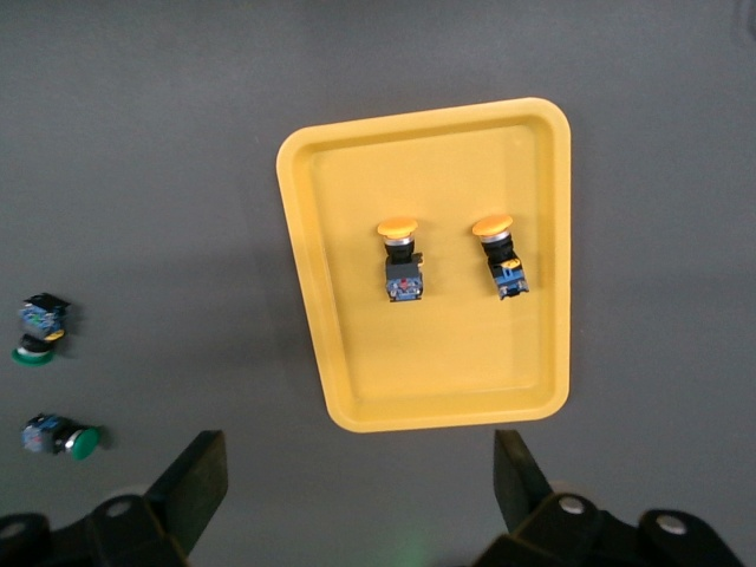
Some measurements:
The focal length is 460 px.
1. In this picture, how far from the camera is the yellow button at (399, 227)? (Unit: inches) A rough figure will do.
roughly 17 in
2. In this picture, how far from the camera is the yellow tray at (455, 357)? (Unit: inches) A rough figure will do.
roughly 20 in
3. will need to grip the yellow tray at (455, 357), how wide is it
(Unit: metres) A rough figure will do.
roughly 0.26 m
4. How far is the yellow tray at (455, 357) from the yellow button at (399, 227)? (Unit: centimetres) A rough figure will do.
roughly 17 cm
